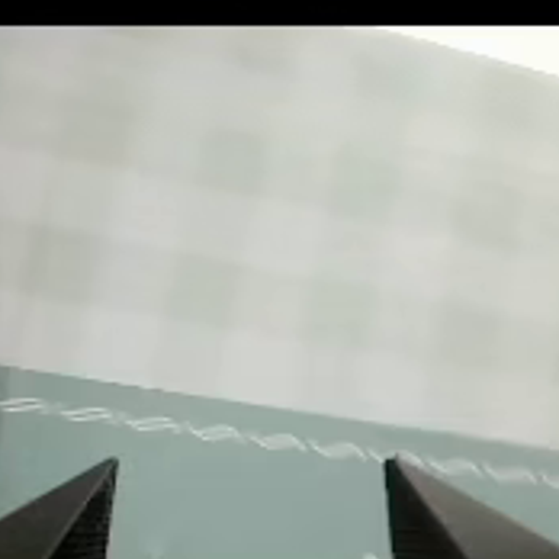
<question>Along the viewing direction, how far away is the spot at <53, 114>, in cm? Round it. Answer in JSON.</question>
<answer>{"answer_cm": 43}</answer>
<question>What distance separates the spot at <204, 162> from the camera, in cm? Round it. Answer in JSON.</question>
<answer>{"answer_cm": 44}</answer>
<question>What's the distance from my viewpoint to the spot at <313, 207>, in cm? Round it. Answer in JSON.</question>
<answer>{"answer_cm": 45}</answer>
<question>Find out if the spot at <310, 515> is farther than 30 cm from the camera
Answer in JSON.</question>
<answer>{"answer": true}</answer>
